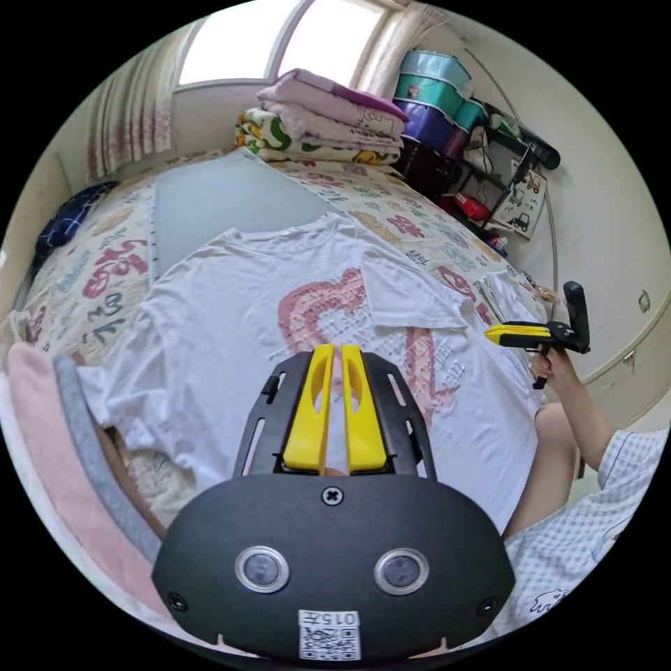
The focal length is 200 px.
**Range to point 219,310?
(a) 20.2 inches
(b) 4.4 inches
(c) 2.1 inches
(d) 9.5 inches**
d

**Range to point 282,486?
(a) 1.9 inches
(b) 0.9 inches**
a

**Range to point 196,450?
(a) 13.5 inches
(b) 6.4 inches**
b

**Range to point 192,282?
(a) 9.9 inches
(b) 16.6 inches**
a

